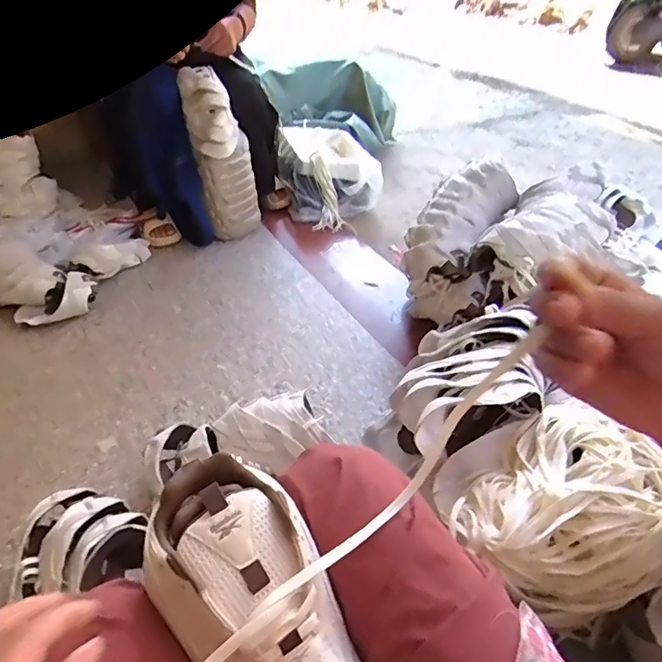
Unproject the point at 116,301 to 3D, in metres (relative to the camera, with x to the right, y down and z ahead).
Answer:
(-0.569, -0.079, 1.293)

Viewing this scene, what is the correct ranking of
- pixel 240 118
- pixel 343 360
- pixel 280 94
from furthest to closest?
pixel 280 94, pixel 240 118, pixel 343 360

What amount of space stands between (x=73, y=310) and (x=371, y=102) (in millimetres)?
1389

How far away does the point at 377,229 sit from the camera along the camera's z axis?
1.63 meters

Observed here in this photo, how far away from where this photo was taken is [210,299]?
1290 millimetres

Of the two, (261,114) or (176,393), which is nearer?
(176,393)

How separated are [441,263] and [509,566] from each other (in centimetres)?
59.9

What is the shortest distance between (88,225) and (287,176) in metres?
0.65

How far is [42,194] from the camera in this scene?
5.150ft

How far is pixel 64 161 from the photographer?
1.94m

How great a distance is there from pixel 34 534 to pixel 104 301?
67.3 centimetres

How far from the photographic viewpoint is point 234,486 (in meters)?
0.41

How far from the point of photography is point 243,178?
4.719ft

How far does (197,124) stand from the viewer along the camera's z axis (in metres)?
1.27

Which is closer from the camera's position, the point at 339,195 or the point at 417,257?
the point at 417,257

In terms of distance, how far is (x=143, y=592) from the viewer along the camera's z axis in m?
0.38

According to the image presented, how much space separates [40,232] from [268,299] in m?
0.74

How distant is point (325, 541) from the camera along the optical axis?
403 millimetres

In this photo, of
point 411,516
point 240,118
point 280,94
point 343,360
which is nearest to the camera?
point 411,516

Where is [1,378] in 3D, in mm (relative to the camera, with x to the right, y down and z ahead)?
(-734, 105, 1086)

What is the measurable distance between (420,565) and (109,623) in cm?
22.6

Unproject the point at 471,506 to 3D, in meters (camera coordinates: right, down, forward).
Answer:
(0.177, 0.221, 0.615)

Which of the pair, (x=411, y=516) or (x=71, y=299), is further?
(x=71, y=299)
